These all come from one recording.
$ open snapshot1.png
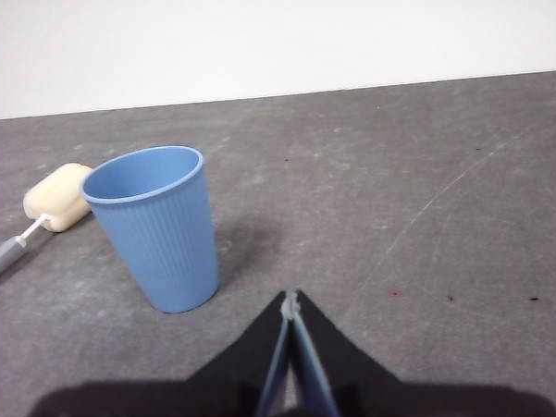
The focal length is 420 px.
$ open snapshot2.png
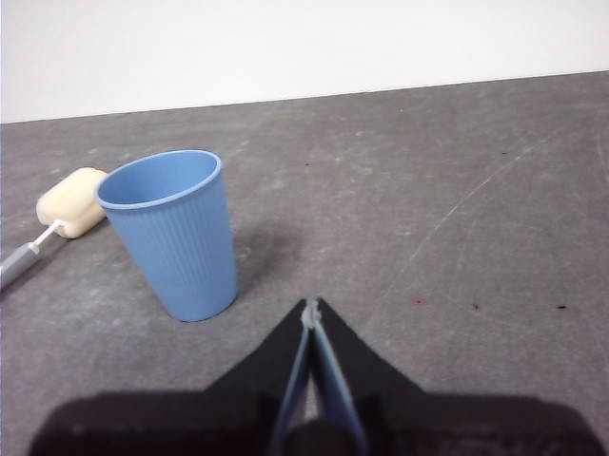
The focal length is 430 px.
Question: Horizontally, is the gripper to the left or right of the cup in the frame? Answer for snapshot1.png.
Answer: right

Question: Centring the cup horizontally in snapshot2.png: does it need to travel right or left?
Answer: right

